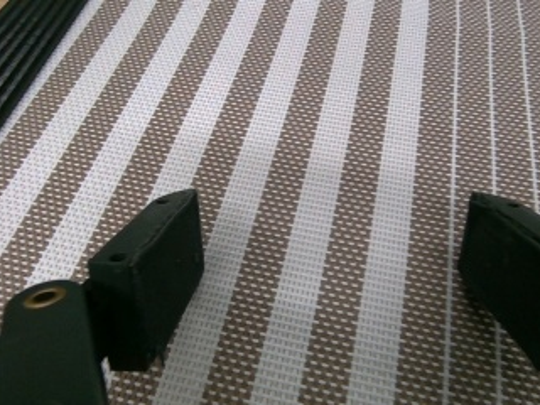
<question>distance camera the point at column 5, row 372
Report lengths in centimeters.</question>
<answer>4.9 cm</answer>
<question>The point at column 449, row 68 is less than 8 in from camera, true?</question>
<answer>Yes</answer>
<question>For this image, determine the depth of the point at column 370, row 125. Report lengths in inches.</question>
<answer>4.9 in</answer>
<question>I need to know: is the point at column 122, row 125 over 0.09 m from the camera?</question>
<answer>Yes</answer>
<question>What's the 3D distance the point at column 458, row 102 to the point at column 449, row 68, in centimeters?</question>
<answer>1.6 cm</answer>
